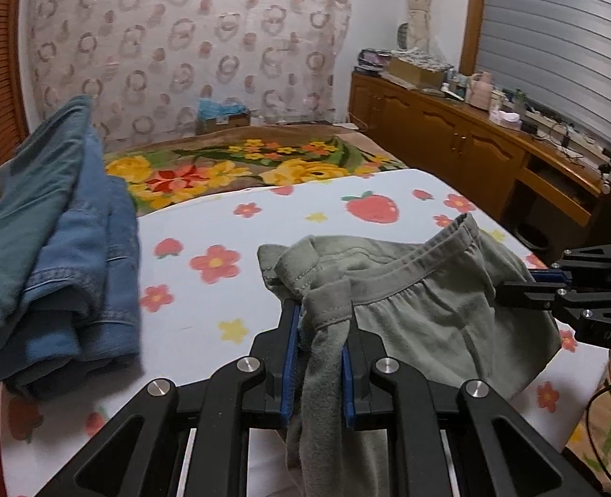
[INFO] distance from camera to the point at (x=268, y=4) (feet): 4.8
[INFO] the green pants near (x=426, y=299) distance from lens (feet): 0.5
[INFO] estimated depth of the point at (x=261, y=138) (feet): 4.2
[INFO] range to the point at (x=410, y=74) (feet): 5.1
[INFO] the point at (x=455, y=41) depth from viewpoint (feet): 4.8
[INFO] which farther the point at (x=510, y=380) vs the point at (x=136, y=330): point at (x=136, y=330)
